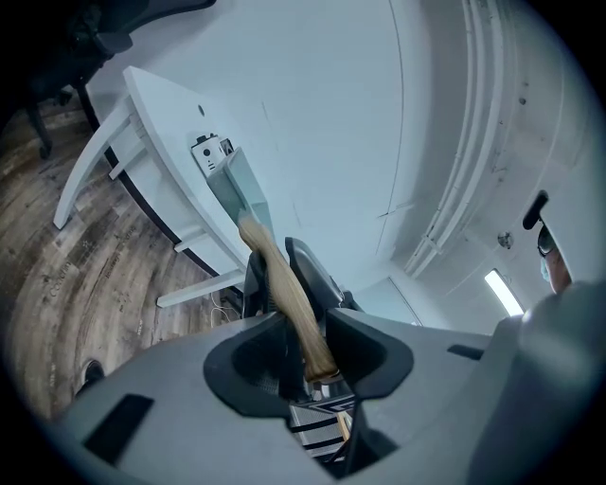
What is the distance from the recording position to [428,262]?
5.964ft

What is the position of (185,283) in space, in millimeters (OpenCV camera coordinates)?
(-1015, 357, 995)

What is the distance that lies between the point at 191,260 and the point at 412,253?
3619mm

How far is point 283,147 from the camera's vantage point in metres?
0.838

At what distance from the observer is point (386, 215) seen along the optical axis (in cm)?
166.5

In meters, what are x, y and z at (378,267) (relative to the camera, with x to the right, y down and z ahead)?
(1.460, 0.501, 2.598)

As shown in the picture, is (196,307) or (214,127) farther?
(196,307)

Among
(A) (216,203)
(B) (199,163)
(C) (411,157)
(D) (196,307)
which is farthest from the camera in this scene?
(C) (411,157)

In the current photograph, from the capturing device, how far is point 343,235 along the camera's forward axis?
1.637m

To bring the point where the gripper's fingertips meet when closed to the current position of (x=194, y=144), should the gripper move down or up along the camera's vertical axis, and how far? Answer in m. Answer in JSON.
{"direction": "up", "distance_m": 0.377}

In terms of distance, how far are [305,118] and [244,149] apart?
1.420ft

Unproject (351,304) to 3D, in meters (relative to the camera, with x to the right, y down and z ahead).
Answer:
(0.060, 0.078, 0.166)

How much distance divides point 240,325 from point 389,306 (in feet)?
9.125

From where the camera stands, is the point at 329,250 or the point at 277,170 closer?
the point at 277,170

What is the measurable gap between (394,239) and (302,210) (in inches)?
70.02

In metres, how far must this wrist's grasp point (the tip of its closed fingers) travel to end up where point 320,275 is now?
0.028

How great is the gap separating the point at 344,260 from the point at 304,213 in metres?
1.096

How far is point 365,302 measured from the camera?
2302 mm

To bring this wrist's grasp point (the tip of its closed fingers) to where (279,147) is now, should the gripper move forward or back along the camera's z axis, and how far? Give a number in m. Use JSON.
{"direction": "forward", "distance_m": 0.722}

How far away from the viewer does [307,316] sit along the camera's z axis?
0.089 m

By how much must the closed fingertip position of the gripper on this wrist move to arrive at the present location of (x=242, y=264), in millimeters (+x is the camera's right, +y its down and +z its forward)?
(-266, 43, 467)

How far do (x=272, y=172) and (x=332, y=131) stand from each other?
1.715 feet

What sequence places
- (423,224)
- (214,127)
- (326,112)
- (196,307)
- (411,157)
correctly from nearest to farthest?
1. (214,127)
2. (326,112)
3. (196,307)
4. (411,157)
5. (423,224)

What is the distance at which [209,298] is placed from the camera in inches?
48.57

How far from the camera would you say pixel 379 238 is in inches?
77.05

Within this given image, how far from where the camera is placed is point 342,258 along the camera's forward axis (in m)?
1.975
